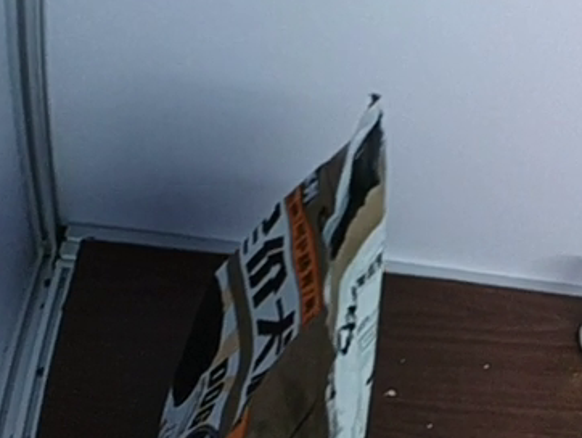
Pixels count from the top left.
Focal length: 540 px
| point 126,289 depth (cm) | 58.3 |
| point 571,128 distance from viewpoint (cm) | 58.0 |
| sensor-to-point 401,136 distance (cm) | 58.5 |
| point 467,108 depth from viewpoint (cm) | 56.3 |
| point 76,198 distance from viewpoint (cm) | 61.8 |
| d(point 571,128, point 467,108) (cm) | 14.1 |
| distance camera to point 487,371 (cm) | 60.3 |
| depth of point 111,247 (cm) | 62.5 |
